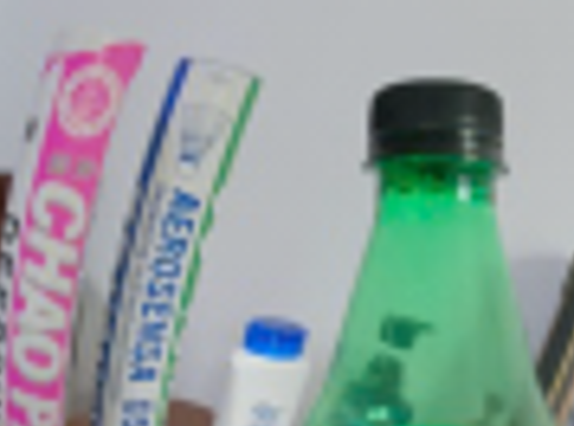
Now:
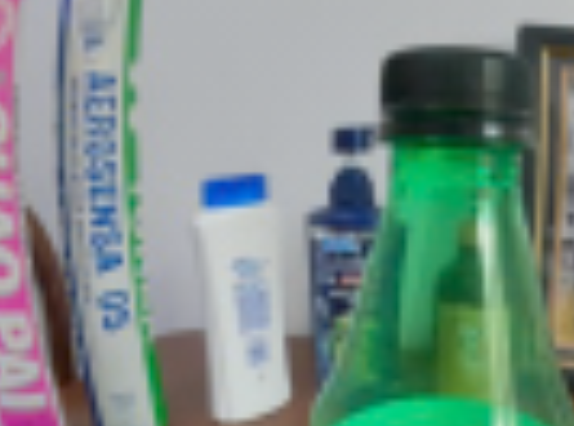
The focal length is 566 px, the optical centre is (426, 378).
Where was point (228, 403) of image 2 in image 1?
out of view
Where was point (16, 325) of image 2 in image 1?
[44, 410]
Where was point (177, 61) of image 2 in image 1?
[252, 143]
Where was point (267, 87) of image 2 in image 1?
[329, 210]
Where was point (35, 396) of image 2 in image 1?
out of view
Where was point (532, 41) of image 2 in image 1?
out of view
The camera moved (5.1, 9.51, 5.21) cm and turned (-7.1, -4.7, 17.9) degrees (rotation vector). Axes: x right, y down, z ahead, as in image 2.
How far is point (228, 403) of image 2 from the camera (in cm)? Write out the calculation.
Same point in image 1: out of view, so can't triangulate
Depth ≈ 46.8 cm
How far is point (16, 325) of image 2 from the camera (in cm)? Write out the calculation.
Same point in image 1: (44, 410)
Lens distortion: too large to triangulate
Depth ≈ 30.9 cm
